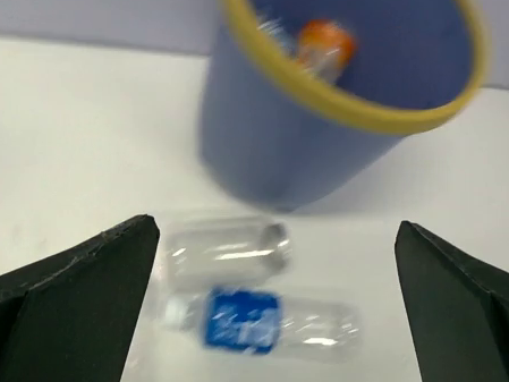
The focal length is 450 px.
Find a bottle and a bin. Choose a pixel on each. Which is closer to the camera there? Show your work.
Bottle: pixel (232, 320), depth ≈ 42.5 cm
Bin: pixel (286, 134), depth ≈ 37.0 cm
Depths: 37.0 < 42.5
Closer: bin
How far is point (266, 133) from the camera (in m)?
0.38
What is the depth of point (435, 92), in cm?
41.6
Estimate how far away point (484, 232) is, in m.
0.67
